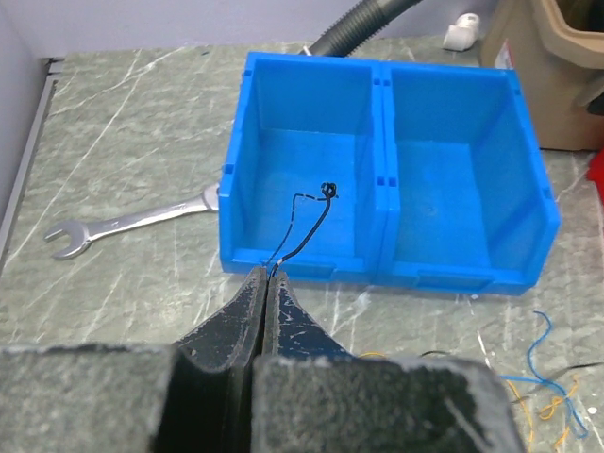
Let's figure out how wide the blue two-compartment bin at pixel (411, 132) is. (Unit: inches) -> 11.9 in
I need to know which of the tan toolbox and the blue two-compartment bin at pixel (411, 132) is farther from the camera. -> the blue two-compartment bin
